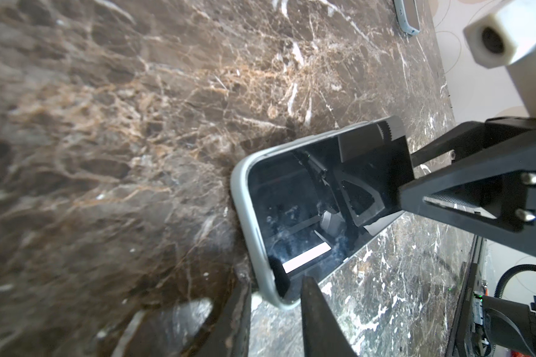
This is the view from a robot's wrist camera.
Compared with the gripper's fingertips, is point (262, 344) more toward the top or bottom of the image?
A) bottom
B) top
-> A) bottom
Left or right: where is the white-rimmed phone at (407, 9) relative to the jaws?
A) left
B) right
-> B) right
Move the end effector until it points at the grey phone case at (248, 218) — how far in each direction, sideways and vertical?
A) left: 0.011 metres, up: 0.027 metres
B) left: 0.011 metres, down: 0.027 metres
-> A) left: 0.011 metres, up: 0.027 metres
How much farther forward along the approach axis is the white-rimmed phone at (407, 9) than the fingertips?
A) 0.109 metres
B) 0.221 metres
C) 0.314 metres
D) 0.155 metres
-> C) 0.314 metres
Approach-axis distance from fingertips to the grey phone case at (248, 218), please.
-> 0.015 metres
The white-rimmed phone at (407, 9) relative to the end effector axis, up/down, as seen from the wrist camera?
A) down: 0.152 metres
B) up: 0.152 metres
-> B) up: 0.152 metres
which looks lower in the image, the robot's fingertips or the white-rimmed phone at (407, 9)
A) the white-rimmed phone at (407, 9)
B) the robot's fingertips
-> B) the robot's fingertips
